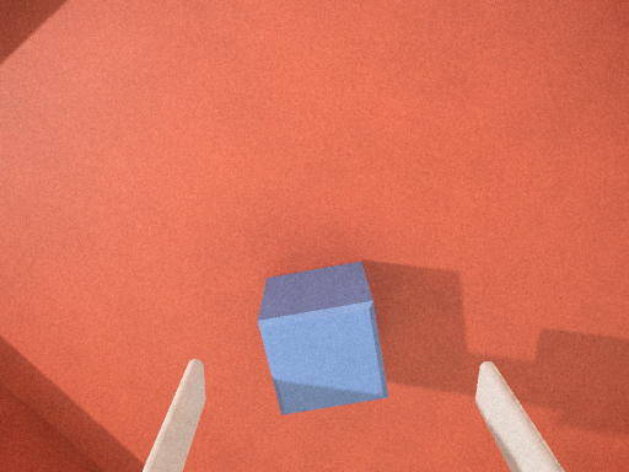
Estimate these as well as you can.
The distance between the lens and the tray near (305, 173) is 5 inches.
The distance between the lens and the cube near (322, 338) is 4 inches.
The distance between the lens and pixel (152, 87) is 5 inches.
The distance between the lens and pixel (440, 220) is 5 inches.
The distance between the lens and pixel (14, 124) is 5 inches.
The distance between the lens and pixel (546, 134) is 5 inches.
